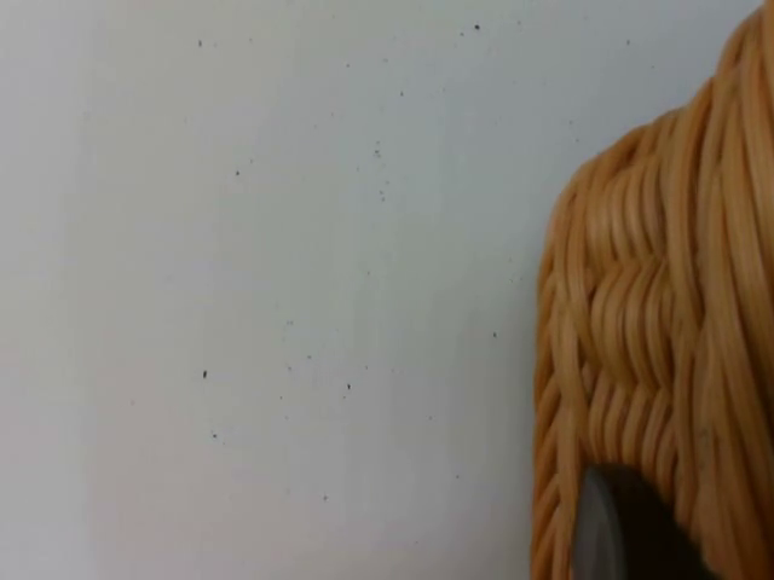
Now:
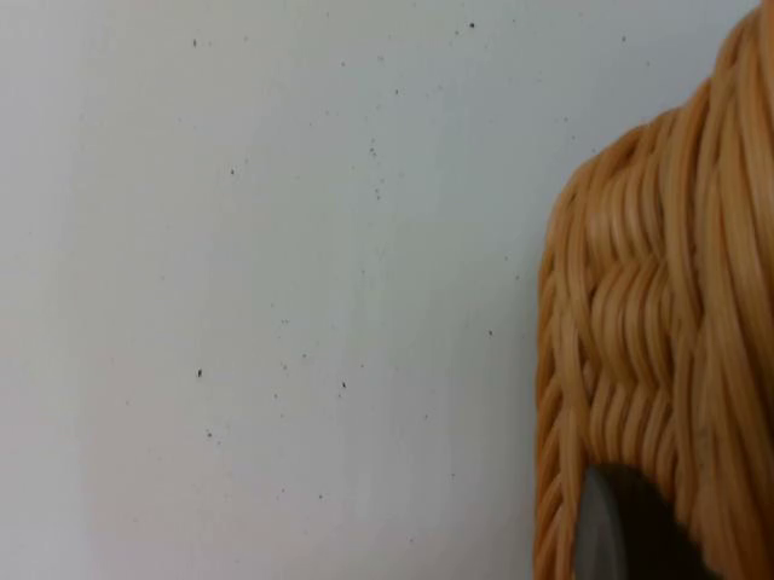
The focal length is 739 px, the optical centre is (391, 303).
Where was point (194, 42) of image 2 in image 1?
[199, 43]
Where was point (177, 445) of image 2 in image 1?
[180, 447]
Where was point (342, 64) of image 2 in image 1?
[347, 65]
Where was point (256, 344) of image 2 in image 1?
[260, 346]
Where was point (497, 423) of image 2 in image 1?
[500, 425]
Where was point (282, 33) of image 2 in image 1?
[286, 33]
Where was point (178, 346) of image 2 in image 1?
[182, 347]
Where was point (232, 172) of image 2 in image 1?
[236, 173]
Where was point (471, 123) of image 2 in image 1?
[475, 124]
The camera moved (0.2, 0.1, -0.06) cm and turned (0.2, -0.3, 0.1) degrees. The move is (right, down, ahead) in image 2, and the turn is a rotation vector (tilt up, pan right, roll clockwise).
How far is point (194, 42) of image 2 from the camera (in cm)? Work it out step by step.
Same point in image 1: (199, 43)
Lens distortion: small
With the camera's turn undone = (199, 43) rotated by (-0.2, 0.3, -0.1) degrees = (203, 47)
Shift in x = 203 - 194 = 9 px, too small to triangulate
Depth ≈ 16.1 cm
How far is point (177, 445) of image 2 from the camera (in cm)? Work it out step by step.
Same point in image 1: (180, 447)
Lens distortion: small
With the camera's turn undone = (180, 447) rotated by (-0.2, 0.3, -0.1) degrees = (184, 450)
Shift in x = 184 - 177 = 7 px, too small to triangulate
Depth ≈ 16.5 cm
